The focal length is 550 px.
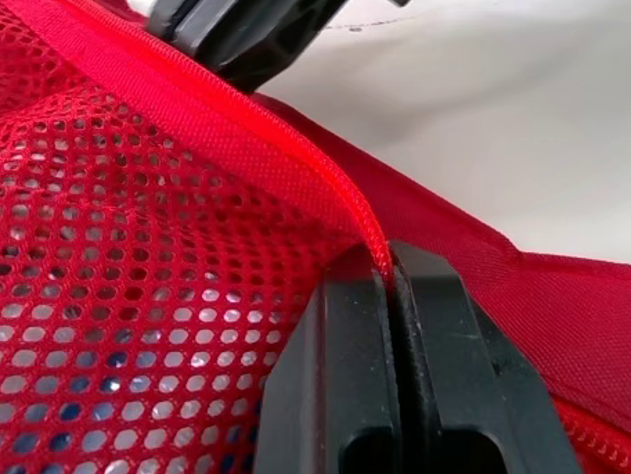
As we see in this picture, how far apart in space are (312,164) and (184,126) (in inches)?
1.23

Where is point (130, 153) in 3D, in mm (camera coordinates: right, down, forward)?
(-37, -17, 111)

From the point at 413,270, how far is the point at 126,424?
0.05 m

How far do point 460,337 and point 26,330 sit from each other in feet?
0.22

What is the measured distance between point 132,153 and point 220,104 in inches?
0.89

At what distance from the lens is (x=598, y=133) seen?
15.6cm

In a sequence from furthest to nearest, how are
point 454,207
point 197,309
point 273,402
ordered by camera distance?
1. point 454,207
2. point 197,309
3. point 273,402

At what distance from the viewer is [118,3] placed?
0.19m

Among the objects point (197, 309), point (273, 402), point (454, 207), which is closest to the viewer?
point (273, 402)

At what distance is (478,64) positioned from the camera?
17.6cm

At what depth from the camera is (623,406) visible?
0.309ft

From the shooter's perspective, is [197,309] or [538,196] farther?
[538,196]

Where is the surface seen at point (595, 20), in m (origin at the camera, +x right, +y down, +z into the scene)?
(0.100, -0.077, 0.187)

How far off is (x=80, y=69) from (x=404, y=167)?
0.09m

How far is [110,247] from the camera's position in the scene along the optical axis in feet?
0.32

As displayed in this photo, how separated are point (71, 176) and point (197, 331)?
1.62 inches

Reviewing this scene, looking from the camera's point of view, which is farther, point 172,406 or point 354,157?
point 354,157

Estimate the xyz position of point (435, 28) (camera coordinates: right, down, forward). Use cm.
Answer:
(4.2, -7.3, 18.8)

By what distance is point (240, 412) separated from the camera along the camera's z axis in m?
0.09

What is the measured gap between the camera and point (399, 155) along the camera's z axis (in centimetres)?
15.3

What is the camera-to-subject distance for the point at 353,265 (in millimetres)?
82

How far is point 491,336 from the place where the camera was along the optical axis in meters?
0.07
